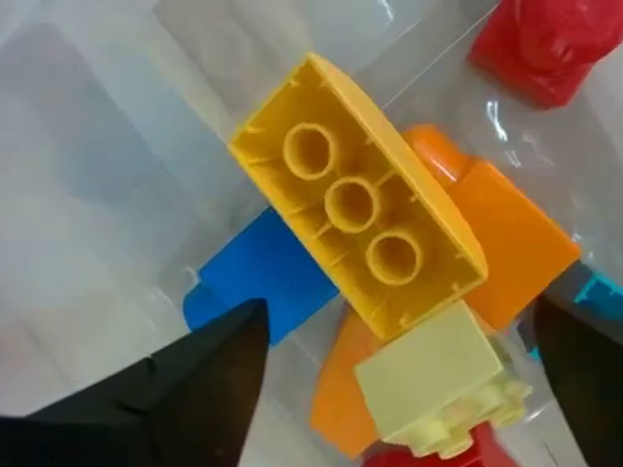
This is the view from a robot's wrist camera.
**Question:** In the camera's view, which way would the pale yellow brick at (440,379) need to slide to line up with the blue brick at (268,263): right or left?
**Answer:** left

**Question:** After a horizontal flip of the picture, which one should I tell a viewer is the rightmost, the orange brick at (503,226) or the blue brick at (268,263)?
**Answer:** the blue brick

